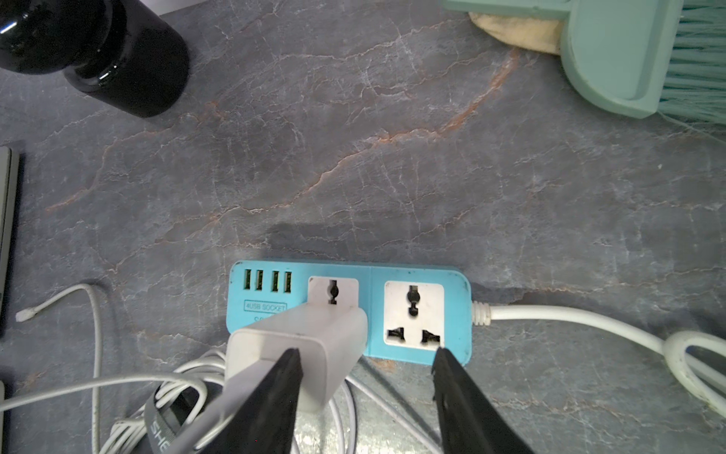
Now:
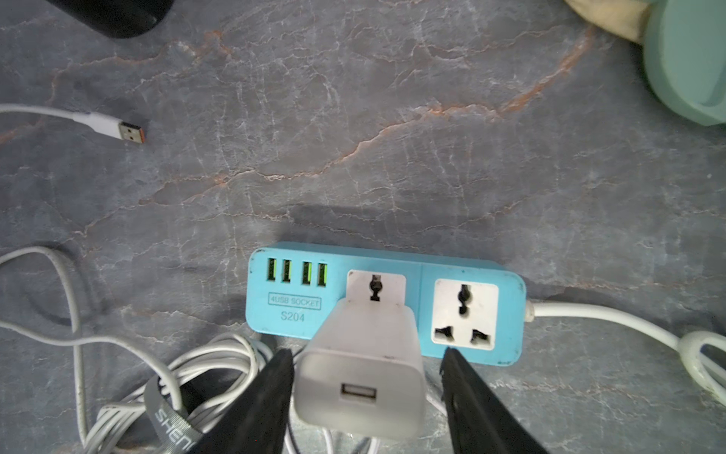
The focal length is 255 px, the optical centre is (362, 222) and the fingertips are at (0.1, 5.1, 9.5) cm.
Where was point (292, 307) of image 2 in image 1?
[263, 312]
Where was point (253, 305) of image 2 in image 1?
[232, 312]
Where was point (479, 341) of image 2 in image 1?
[430, 343]
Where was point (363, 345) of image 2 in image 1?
[288, 328]
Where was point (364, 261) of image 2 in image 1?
[322, 267]
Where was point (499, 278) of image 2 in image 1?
[444, 277]
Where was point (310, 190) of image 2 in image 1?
[283, 219]
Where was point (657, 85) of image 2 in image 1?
[580, 88]
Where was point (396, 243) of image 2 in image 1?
[357, 260]
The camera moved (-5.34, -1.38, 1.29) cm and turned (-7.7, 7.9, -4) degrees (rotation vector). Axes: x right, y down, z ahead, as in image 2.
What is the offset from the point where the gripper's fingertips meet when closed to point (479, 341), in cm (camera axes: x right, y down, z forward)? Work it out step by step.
Same point in image 1: (430, 343)
Lens distortion: small
Corrected for the turn = (430, 343) rotated by (7.7, -7.9, 4) degrees = (384, 304)
Shift in x = 384 - 479 = -95 px
Pixels from centre = 384 - 362 = 22 px
Depth = (focal length * move right - pixels from centre * move ahead) / shift = (255 * (-5.34) - 22 * 1.29) / (-95) = (-1361.7 - 28.38) / (-95) = -1390.08 / (-95) = 14.6 cm
Right of the camera ~ 6.7 cm
Down from the camera ~ 6.4 cm
From the fingertips = (right, down, depth) - fingertips = (6.7, 6.4, 14.6) - (0.1, 5.1, 9.5) = (6.6, 1.3, 5.1) cm
Between the fingers? no
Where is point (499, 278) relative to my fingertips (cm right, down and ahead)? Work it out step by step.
Same point in image 1: (444, 277)
Lens distortion: small
Corrected for the turn = (444, 277) rotated by (7.7, -7.9, 4) degrees = (403, 245)
Shift in x = 403 - 499 = -96 px
Pixels from centre = 403 - 362 = 41 px
Depth = (focal length * move right - pixels from centre * move ahead) / shift = (255 * (-5.34) - 41 * 1.29) / (-96) = (-1361.7 - 52.89) / (-96) = -1414.59 / (-96) = 14.7 cm
Right of the camera ~ 7.9 cm
Down from the camera ~ 3.0 cm
From the fingertips = (right, down, depth) - fingertips = (7.9, 3.0, 14.7) - (0.1, 5.1, 9.5) = (7.8, -2.1, 5.2) cm
Between the fingers? no
